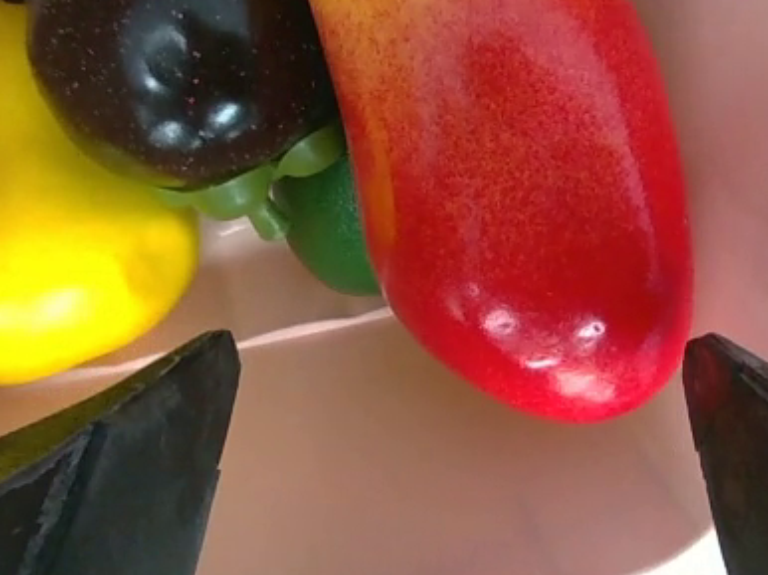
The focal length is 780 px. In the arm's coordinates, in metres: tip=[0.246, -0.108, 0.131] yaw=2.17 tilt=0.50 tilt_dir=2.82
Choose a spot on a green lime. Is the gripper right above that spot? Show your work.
Green lime: at (319, 203)
Spot straight below the gripper: (460, 349)
Error right in the image ≈ -0.012 m
Error up in the image ≈ 0.001 m
Image right, in the arm's axes = (cos(yaw), sin(yaw)) = (cos(2.17), sin(2.17)) = (-0.564, 0.826)
Image up, in the arm's axes = (-sin(yaw), cos(yaw)) = (-0.826, -0.564)
Move = error right × image right + error up × image up = -0.012 × (-0.564, 0.826) + 0.001 × (-0.826, -0.564) = (0.006, -0.010) m
Goal = tip + move = (0.246, -0.108) + (0.006, -0.010) = (0.252, -0.118) m
Distance to move = √(0.006² + (-0.010)²) = 0.012 m
Lined up (within 0.02 m)? 0.012 < 0.02, so yes
